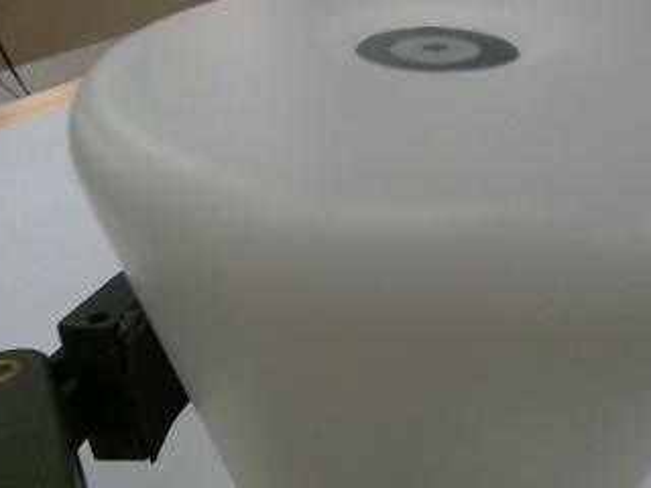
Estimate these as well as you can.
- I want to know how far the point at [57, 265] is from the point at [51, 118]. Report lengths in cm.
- 15.7 centimeters.
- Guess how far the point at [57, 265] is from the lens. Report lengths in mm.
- 214 millimeters.
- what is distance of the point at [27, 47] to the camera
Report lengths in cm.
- 128.2 centimeters.
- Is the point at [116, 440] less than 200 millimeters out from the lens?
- Yes.
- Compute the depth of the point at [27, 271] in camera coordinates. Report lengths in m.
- 0.213 meters.
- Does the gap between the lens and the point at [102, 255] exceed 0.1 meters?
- Yes.
